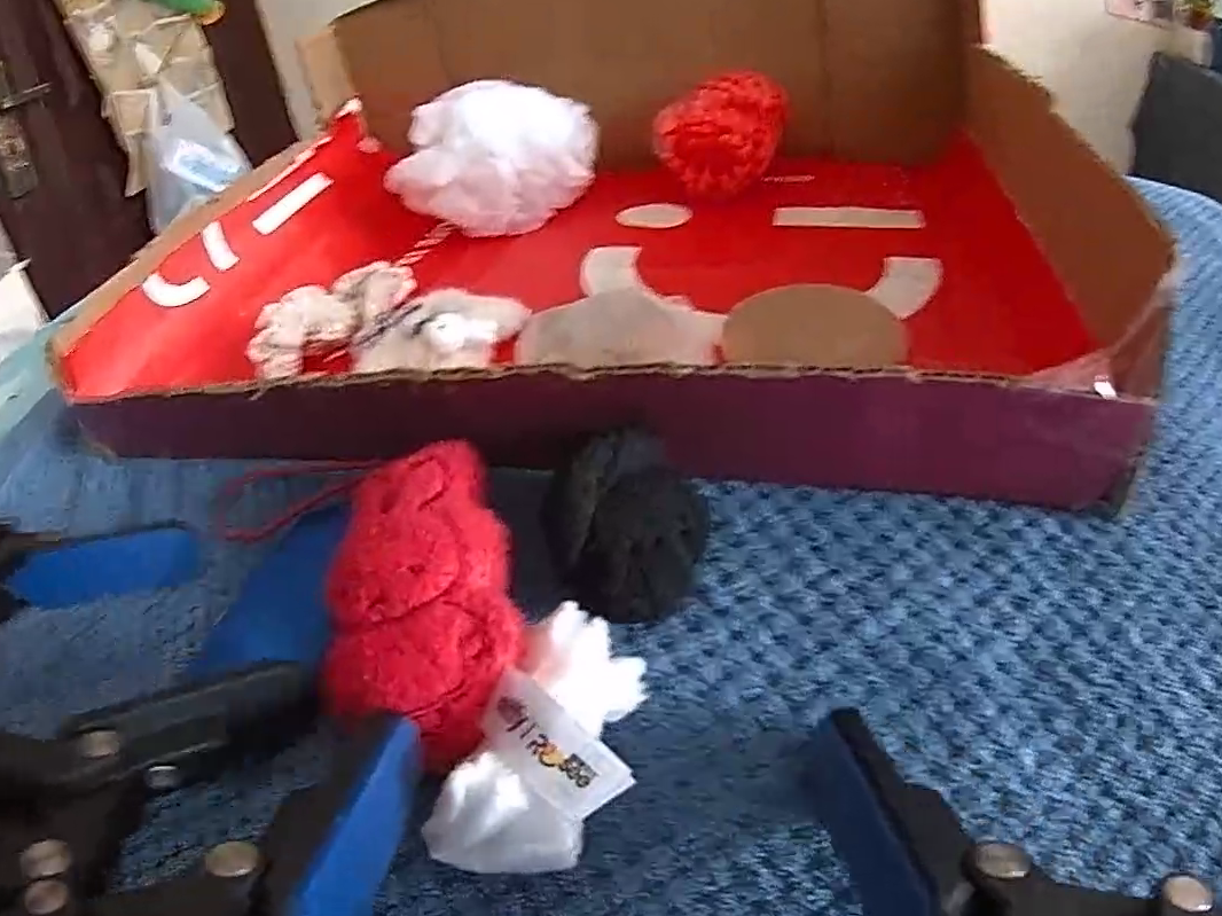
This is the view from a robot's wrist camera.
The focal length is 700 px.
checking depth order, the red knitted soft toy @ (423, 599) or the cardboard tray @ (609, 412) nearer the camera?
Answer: the red knitted soft toy
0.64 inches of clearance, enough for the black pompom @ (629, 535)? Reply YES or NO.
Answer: NO
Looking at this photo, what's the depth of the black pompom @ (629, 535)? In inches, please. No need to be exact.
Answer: 5 inches
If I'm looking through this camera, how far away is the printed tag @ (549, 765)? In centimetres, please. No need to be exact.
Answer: 10 centimetres
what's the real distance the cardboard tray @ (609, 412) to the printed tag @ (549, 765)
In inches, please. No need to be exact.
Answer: 3 inches
